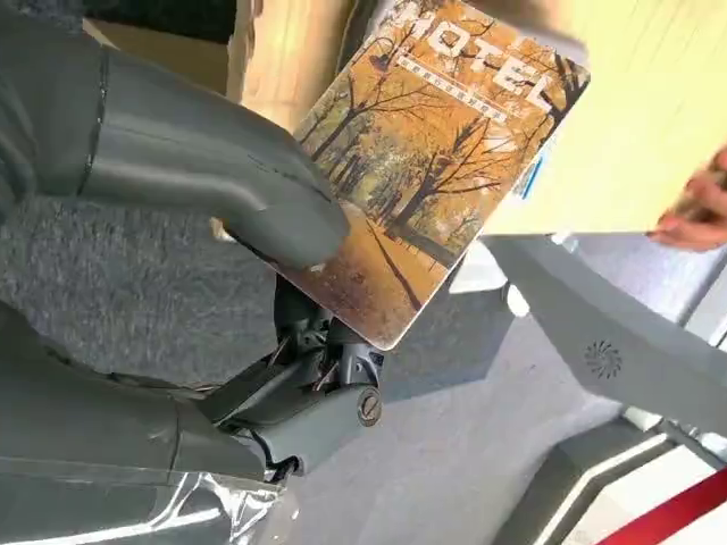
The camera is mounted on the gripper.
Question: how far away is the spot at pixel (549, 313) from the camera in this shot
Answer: Roughly 1135 mm.

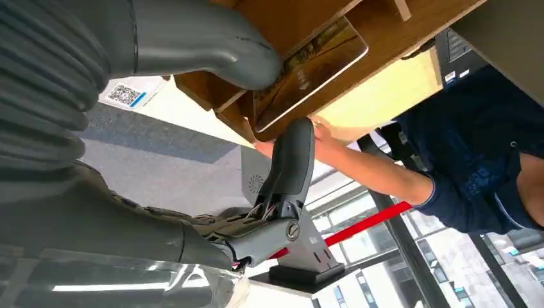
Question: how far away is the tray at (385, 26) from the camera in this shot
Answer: Roughly 132 mm.

